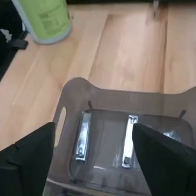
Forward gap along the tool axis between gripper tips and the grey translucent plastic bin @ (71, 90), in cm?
15.2 centimetres.
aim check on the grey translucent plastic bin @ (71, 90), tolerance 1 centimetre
No.
